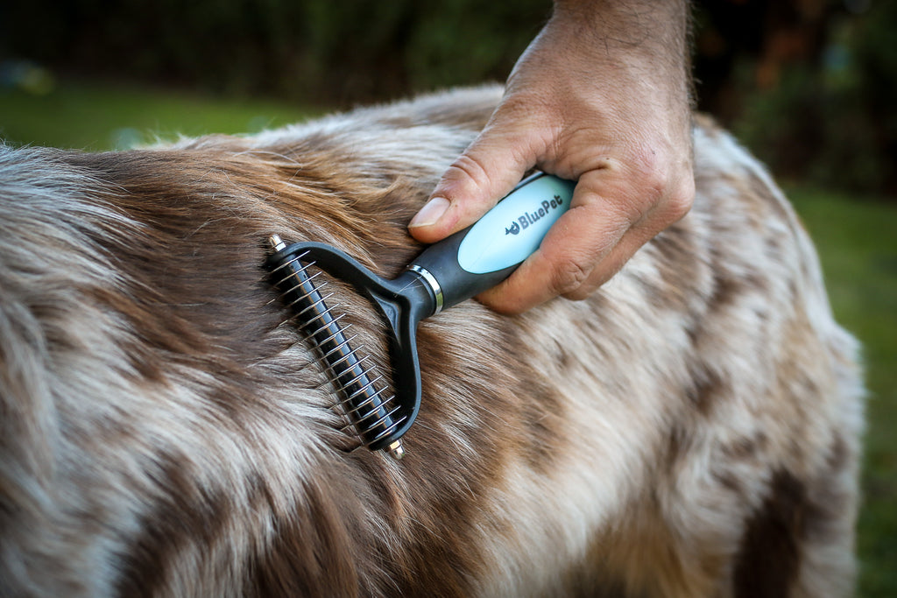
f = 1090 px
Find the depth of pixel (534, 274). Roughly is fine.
19 in
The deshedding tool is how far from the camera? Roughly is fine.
18 in
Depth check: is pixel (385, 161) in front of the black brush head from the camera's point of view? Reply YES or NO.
NO
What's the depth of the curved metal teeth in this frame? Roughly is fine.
17 in
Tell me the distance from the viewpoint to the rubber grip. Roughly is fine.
19 in
